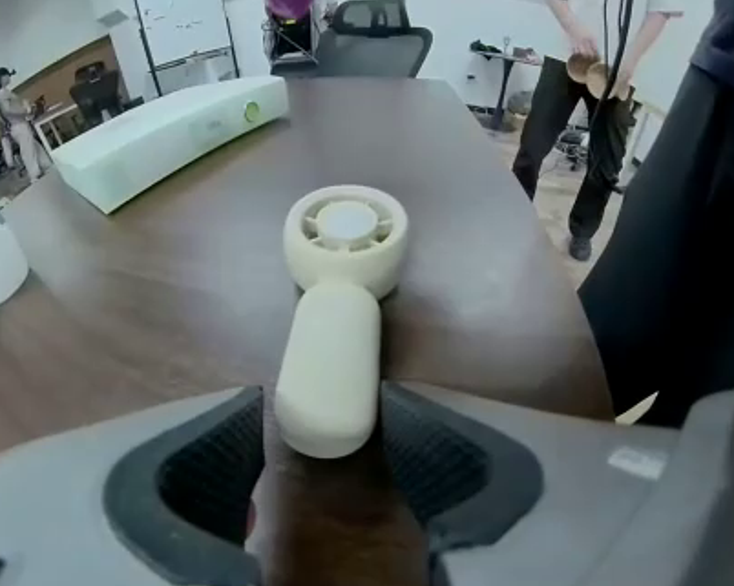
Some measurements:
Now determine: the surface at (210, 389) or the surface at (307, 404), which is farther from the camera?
The surface at (210, 389).
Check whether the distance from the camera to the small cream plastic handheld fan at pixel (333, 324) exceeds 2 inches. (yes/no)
Yes.
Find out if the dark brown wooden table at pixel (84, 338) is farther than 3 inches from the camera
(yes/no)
Yes.
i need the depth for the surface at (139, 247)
7.3 inches.
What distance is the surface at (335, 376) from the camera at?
3.9 inches.
